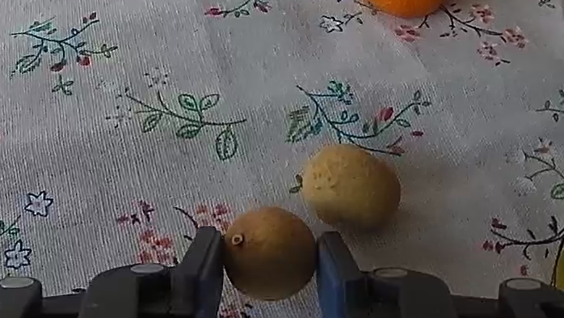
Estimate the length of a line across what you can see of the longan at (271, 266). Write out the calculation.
True span ~ 2.3 cm
Endpoints: (271, 206), (271, 301)
Apparent span = 301 - 206 = 95 px
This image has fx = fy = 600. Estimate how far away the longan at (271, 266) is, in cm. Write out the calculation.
Depth = focal length * true span / apparent span = 600 * 2.3 / 95 = 14.5 cm
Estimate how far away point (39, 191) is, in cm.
17.4
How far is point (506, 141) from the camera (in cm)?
19.1
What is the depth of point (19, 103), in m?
0.192
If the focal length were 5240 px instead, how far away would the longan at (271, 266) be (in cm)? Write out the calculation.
Depth = focal length * true span / apparent span = 5240 * 2.3 / 95 = 126.9 cm
